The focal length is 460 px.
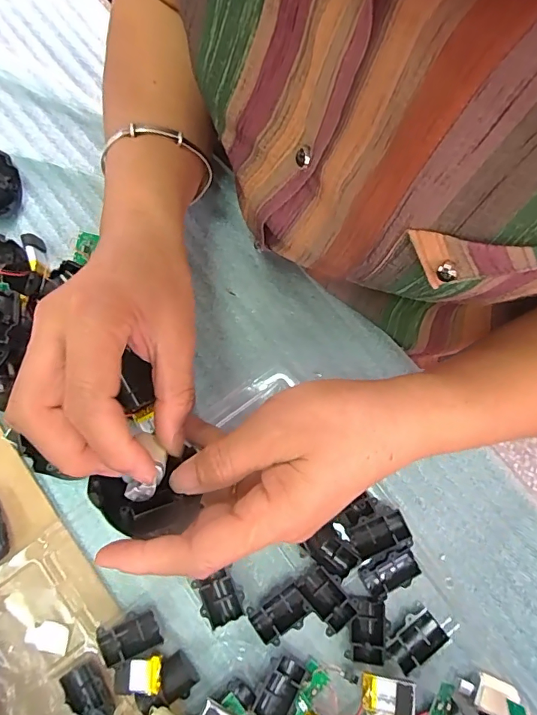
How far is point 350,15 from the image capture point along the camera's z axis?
175 mm

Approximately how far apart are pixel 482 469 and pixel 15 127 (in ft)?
1.48

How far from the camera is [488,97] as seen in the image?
162mm

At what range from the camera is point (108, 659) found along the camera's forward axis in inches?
11.31

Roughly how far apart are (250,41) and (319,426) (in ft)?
0.61

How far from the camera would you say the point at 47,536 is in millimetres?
308

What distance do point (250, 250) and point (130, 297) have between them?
6.38 inches

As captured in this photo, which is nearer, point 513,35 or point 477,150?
point 513,35

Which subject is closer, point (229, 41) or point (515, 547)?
point (229, 41)

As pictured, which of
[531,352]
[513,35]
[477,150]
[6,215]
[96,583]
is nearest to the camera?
[513,35]

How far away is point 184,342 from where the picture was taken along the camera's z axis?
0.23 m

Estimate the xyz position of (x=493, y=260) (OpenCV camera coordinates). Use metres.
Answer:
(0.101, -0.044, 0.205)

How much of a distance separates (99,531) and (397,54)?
1.058ft

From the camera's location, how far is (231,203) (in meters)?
0.36

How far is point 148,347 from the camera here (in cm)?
22.5

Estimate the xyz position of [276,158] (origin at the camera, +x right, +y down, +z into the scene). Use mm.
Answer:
(4, -108, 248)

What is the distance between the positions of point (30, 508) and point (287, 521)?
21.6cm

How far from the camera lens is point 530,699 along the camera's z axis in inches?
11.58

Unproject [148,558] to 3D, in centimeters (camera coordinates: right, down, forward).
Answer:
(-5.2, 8.7, 19.7)

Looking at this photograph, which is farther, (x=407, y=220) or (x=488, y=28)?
(x=407, y=220)

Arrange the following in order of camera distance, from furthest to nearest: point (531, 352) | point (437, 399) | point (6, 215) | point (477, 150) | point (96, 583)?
1. point (6, 215)
2. point (96, 583)
3. point (531, 352)
4. point (437, 399)
5. point (477, 150)

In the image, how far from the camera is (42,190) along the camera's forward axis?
1.189 feet

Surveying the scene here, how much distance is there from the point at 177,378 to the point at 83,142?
0.25 metres
